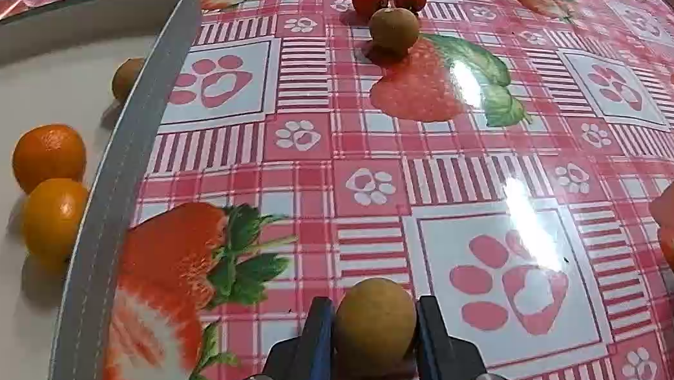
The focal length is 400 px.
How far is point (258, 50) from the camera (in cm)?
20.5
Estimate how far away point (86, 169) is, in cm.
15.0
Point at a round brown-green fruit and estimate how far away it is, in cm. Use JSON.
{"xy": [376, 318], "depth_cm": 10.2}
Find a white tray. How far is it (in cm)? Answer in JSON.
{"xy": [46, 55], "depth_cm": 19.8}
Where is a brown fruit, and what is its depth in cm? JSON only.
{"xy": [128, 70], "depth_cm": 15.6}
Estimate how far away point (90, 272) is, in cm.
10.5
